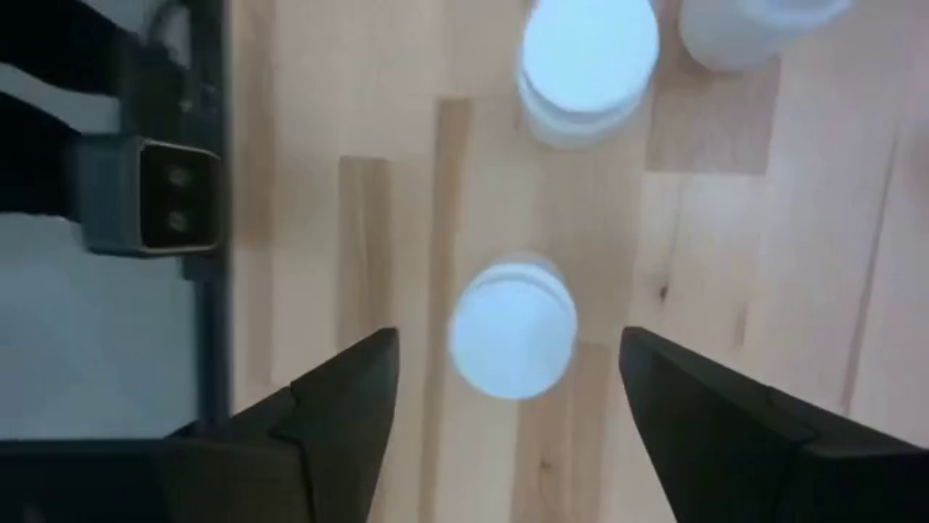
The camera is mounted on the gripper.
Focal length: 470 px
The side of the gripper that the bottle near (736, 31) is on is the right.
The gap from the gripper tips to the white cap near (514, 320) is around 2.6 cm.
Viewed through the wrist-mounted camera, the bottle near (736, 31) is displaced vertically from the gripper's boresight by 7.3 cm up.
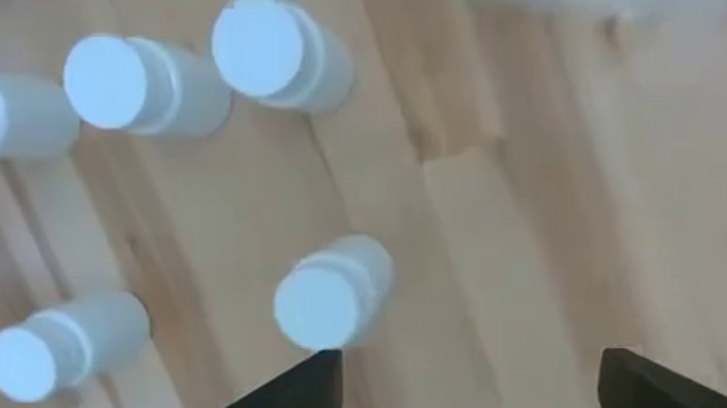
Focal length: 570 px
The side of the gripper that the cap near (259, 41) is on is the left.
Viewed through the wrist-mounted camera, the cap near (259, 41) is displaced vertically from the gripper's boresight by 6.2 cm up.
